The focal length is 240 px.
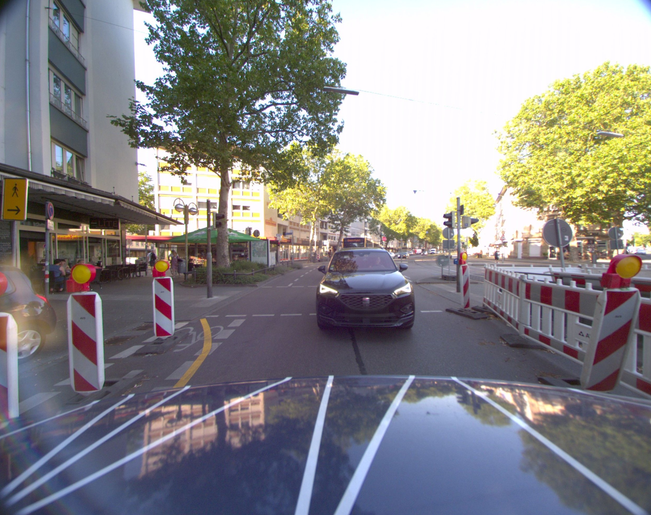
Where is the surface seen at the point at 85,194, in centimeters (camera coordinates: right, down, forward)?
(-791, -208, 807)

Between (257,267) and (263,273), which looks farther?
(257,267)

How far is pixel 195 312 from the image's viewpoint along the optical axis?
6.94m

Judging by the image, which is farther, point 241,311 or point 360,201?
point 360,201

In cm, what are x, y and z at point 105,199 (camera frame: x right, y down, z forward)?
(-793, -210, 880)

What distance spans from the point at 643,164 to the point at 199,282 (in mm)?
35036

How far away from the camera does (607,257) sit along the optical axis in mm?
36378

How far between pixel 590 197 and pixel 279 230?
1566 inches

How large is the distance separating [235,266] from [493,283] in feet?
39.6

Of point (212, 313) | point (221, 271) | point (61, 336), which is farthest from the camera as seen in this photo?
point (221, 271)

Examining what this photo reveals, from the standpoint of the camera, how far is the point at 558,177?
23.4 m

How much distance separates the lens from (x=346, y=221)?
46.1m

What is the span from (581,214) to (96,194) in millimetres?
42321

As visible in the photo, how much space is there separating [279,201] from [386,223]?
50405mm

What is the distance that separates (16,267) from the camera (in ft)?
29.0

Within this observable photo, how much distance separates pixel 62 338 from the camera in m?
2.43

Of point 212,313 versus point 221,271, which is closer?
point 212,313

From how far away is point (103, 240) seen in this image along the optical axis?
1423 centimetres

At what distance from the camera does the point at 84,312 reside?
247 cm

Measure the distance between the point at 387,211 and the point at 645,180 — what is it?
54.2 m

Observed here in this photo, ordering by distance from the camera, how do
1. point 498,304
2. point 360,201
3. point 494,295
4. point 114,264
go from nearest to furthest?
point 498,304
point 494,295
point 114,264
point 360,201

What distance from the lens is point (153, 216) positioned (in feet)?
43.2

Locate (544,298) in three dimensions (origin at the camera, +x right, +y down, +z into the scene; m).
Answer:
(3.01, 0.57, 3.22)
